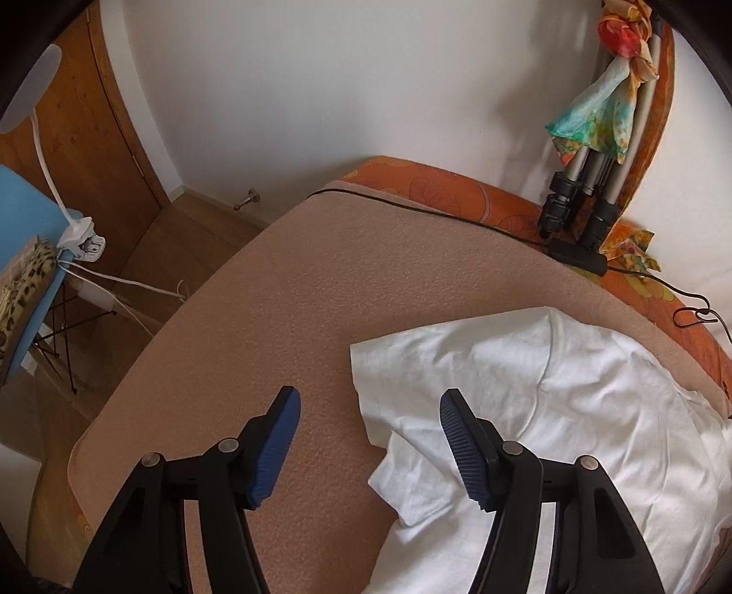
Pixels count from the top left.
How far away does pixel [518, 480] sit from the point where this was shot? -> approx. 2.3 in
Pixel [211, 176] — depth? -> approx. 32.1 in
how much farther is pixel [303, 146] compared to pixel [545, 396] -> approx. 12.4 in
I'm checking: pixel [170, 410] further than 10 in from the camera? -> nope
